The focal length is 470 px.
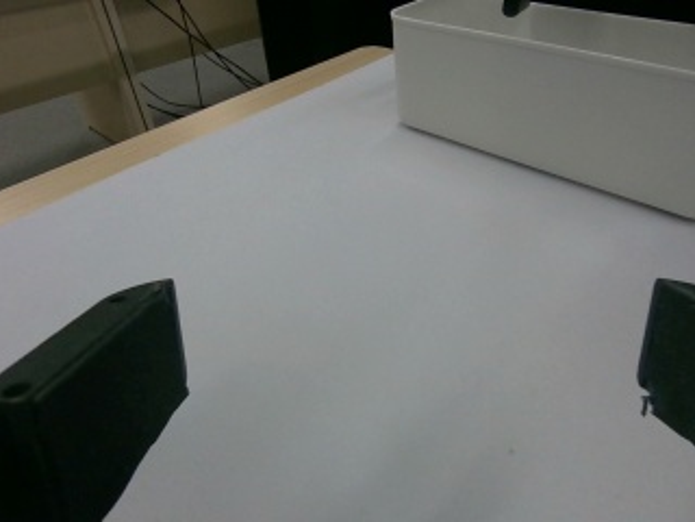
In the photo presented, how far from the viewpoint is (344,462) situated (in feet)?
0.641

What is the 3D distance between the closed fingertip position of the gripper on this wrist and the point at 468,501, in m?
0.114

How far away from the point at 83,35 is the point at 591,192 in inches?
62.46

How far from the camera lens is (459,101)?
14.53 inches

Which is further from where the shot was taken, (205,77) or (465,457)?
(205,77)

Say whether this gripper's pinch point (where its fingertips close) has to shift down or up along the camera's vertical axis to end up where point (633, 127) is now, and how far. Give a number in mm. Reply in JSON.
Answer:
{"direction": "up", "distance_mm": 94}

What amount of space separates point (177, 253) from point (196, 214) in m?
0.044

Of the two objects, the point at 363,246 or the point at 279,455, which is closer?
the point at 279,455

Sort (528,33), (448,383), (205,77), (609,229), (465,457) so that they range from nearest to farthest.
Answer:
(465,457)
(448,383)
(609,229)
(528,33)
(205,77)

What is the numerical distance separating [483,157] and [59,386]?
37.3 cm

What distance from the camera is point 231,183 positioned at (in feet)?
1.211

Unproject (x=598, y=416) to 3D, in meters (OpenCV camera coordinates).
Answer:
(0.113, 0.070, 0.204)

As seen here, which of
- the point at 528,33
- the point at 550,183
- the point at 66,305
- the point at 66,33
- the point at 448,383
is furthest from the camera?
the point at 66,33

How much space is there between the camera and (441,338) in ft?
0.798

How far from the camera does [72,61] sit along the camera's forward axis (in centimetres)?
145.7

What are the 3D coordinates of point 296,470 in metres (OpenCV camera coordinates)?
(-0.021, 0.086, 0.193)

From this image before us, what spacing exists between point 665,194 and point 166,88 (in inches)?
80.33

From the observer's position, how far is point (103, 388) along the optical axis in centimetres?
6.6

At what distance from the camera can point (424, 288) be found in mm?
272

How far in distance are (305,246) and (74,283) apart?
0.449 ft

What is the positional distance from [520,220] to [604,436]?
16.0cm

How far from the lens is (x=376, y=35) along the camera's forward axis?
1238 millimetres

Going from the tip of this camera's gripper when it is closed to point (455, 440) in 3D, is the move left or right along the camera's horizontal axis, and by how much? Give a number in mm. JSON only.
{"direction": "right", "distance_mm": 30}

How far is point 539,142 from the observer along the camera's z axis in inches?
13.44

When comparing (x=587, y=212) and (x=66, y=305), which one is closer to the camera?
(x=66, y=305)

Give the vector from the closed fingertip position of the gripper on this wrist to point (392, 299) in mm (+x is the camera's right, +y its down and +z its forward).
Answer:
(10, 14, 154)

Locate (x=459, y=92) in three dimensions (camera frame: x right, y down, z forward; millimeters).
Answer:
(88, -132, 365)
